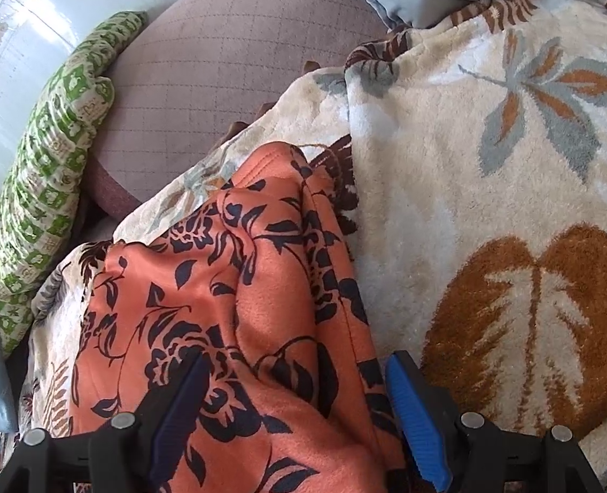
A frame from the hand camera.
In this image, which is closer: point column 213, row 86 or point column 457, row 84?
Point column 457, row 84.
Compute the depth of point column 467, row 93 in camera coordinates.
8.3 inches.
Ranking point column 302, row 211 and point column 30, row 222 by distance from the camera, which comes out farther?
Point column 30, row 222.
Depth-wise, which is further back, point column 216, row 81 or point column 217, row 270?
Point column 216, row 81.
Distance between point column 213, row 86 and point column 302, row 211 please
12.0 inches.
